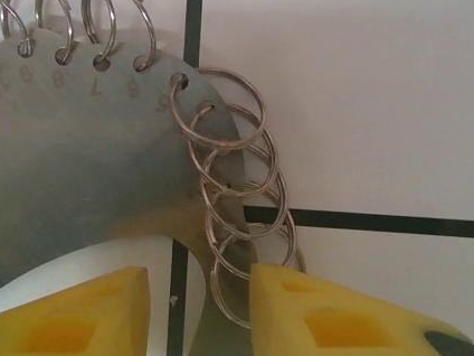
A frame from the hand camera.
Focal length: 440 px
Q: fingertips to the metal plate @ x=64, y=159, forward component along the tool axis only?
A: 2.4 cm
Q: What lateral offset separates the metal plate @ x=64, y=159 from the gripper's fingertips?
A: Left by 3.3 cm
